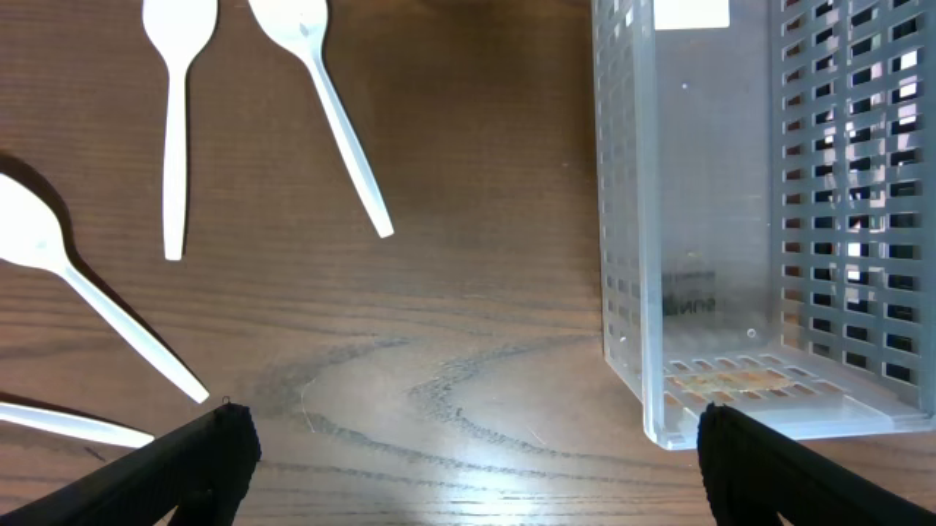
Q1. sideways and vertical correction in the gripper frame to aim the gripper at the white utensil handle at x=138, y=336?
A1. You'd move 186 mm to the left and 80 mm down.

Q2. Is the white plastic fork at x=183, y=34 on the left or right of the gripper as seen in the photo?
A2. My answer: left.

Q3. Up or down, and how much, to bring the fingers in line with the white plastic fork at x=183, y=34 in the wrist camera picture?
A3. Jog 72 mm up.

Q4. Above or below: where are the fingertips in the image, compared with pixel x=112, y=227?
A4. The fingertips appear below pixel x=112, y=227 in the image.

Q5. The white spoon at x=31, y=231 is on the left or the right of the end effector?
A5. Left, judging by the image.

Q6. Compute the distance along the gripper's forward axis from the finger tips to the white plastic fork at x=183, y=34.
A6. 210 mm along the approach axis.

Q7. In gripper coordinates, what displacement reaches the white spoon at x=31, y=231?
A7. The TCP reaches the white spoon at x=31, y=231 after a tool-frame translation of 235 mm to the left, 22 mm down and 161 mm forward.

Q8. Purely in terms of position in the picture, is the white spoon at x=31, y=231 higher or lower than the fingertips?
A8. In the picture, the white spoon at x=31, y=231 appears higher than the fingertips.

